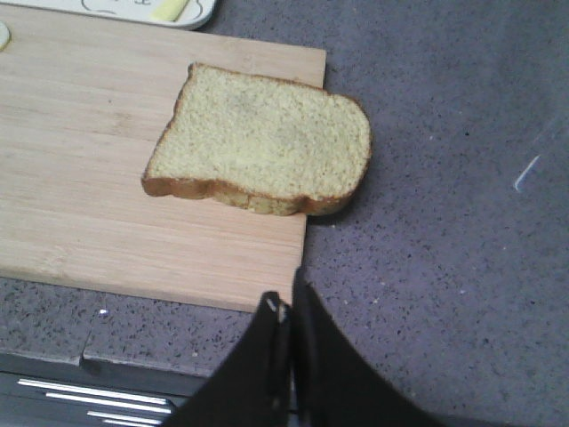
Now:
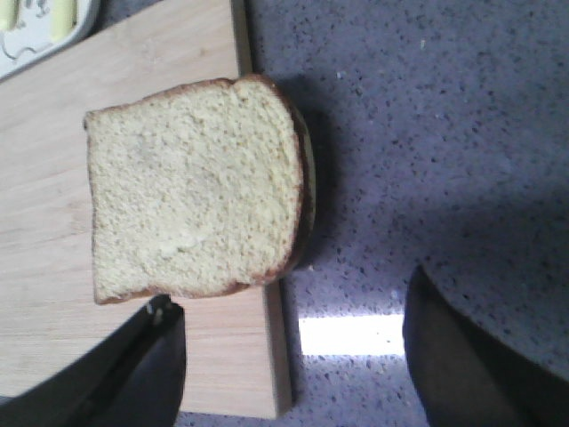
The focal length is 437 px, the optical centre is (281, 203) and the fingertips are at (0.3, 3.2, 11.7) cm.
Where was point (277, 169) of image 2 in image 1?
[353, 146]
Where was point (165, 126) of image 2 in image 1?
[269, 95]
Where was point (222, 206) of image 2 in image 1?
[305, 151]
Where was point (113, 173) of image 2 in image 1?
[205, 103]
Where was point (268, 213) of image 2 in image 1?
[341, 166]
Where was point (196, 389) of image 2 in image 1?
[212, 276]
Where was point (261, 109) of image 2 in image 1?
[349, 114]
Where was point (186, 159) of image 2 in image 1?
[281, 117]
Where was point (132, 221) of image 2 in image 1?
[214, 136]
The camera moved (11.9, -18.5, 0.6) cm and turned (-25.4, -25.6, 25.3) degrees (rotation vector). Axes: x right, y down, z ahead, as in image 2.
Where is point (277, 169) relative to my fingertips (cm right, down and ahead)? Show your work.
In image 1: (353, 146)
Lens distortion: small
With the camera's turn undone = (353, 146) rotated by (25.4, 25.6, -25.3) degrees = (522, -210)
Shift in y = -210 − 169 = -379 px
Pixels from centre = -210 − 203 = -413 px
Depth = (focal length × move down − pixels from centre × move ahead) ÷ shift = (437 × (-18.5) − (-413) × 0.6) ÷ (-379) = (-8084.5 − (-247.8)) ÷ (-379) = -7836.7 ÷ (-379) = 20.7 cm
Right of the camera = (x − centre x) × depth ÷ focal length = (277 − 281) × 20.7 ÷ 437 = -0.2 cm
Down from the camera = (y − centre y) × depth ÷ focal length = (169 − 203) × 20.7 ÷ 437 = -1.6 cm
From the fingertips = (right, down, depth) − fingertips = (-0.2, -1.6, 20.7) − (0.3, 3.2, 11.7) = (-0.5, -4.8, 9.0) cm
Would the fingertips close on that exact spot? no
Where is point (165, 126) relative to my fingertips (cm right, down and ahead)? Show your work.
In image 1: (269, 95)
Lens distortion: small
With the camera's turn undone = (269, 95) rotated by (25.4, 25.6, -25.3) degrees = (378, -198)
Shift in y = -198 − 126 = -324 px
Pixels from centre = -198 − 203 = -401 px
Depth = (focal length × move down − pixels from centre × move ahead) ÷ shift = (437 × (-18.5) − (-401) × 0.6) ÷ (-324) = (-8084.5 − (-240.6)) ÷ (-324) = -7843.9 ÷ (-324) = 24.2 cm
Right of the camera = (x − centre x) × depth ÷ focal length = (165 − 281) × 24.2 ÷ 437 = -6.4 cm
Down from the camera = (y − centre y) × depth ÷ focal length = (126 − 203) × 24.2 ÷ 437 = -4.3 cm
From the fingertips = (right, down, depth) − fingertips = (-6.4, -4.3, 24.2) − (0.3, 3.2, 11.7) = (-6.7, -7.5, 12.5) cm
Would the fingertips close on that exact spot? no
